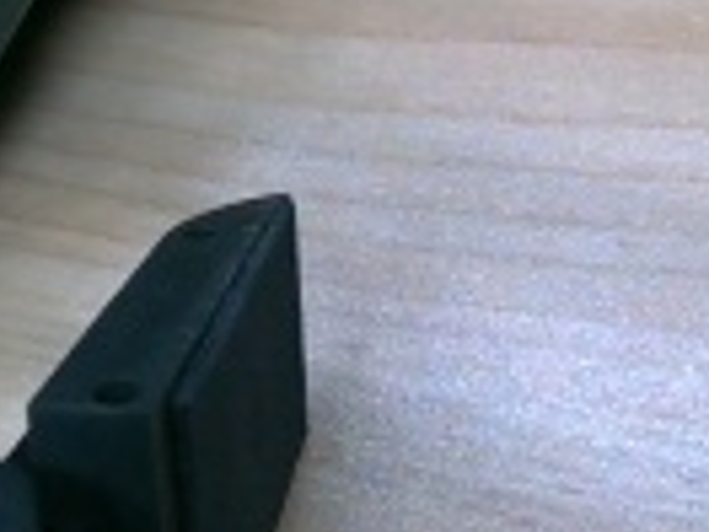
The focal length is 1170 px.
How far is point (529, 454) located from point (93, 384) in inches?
1.89

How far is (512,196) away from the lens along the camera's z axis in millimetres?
118

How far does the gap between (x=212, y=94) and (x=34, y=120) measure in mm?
19

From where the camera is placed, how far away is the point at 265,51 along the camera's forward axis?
13.0 cm

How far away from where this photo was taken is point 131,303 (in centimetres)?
7.8

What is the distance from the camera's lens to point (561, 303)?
0.364 ft

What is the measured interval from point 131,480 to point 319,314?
0.160ft

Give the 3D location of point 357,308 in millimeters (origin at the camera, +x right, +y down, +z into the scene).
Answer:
(1, 4, 113)

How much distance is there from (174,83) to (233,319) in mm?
59

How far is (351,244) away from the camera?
117mm

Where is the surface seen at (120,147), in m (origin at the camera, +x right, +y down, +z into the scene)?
(-0.024, -0.012, 0.126)

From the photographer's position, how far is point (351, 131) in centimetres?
12.3

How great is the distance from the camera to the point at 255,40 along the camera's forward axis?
0.131 meters

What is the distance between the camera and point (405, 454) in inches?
4.17

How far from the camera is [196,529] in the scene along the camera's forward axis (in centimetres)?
6.9

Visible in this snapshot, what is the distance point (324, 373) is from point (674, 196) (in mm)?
39

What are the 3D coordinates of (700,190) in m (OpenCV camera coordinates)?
(0.035, -0.008, 0.115)
